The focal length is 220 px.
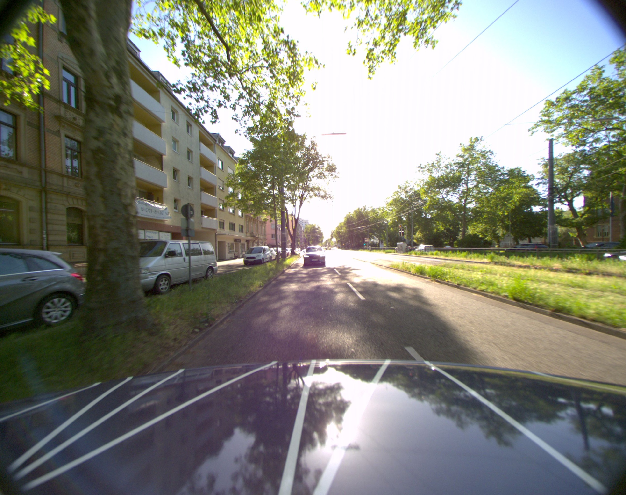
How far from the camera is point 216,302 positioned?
584 cm

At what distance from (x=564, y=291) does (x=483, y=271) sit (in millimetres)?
4582

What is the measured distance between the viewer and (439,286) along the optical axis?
26.8 feet

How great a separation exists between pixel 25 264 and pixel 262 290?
573 centimetres

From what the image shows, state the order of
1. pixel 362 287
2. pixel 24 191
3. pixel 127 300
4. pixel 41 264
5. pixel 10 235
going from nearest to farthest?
pixel 127 300 → pixel 41 264 → pixel 362 287 → pixel 24 191 → pixel 10 235

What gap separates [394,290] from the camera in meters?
7.96

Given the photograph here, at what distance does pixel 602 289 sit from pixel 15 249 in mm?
21846

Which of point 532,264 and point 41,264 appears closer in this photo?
point 41,264

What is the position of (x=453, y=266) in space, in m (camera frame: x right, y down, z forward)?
(8.50, 1.03, 13.39)

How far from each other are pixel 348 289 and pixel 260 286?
342 cm

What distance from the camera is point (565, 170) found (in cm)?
4093

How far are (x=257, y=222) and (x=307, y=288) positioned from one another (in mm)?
39327

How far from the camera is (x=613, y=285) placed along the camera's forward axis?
7.27m

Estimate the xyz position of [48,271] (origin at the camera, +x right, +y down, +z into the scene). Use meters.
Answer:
(-5.15, 0.42, 4.26)

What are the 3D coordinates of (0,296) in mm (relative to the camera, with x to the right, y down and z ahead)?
(-4963, 742, 3477)

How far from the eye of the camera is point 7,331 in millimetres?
3548

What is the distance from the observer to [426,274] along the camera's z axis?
997 cm

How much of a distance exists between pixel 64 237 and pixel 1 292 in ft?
36.4

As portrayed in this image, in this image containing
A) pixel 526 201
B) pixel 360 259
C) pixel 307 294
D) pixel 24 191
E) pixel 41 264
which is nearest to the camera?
pixel 41 264

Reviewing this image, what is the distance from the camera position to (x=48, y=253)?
10.7m

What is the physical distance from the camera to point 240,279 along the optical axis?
8944 mm

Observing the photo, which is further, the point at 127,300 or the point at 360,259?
the point at 360,259

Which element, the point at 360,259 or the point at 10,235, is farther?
the point at 360,259
